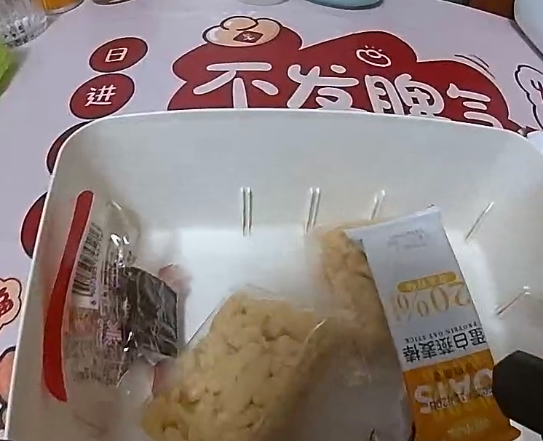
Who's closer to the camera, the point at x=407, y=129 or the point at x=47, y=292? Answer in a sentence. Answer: Of the point at x=407, y=129 and the point at x=47, y=292, nearest the camera position is the point at x=47, y=292.
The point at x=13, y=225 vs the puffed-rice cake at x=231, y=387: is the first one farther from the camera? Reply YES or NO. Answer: YES
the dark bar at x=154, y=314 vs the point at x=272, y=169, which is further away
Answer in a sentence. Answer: Comparing how far the dark bar at x=154, y=314 and the point at x=272, y=169 are from the camera, the farther is the point at x=272, y=169.
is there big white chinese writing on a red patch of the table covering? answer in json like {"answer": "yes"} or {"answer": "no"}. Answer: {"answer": "yes"}
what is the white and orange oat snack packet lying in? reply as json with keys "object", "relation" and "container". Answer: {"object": "white and orange oat snack packet", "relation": "in", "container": "white plastic bin"}
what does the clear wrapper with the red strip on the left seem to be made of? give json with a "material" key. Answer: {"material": "plastic"}
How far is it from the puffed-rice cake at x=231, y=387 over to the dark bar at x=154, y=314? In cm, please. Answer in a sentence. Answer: As the crow flies, the puffed-rice cake at x=231, y=387 to the dark bar at x=154, y=314 is 5.2cm.
